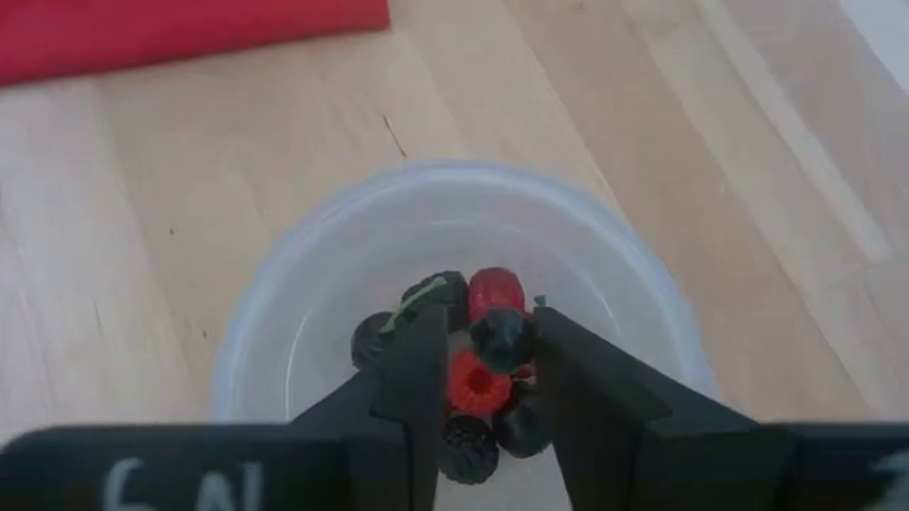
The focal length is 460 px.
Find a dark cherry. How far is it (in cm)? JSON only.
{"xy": [500, 338], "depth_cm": 9.5}
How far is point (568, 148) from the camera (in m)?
0.203
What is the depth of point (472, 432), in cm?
13.9
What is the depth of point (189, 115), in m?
0.207
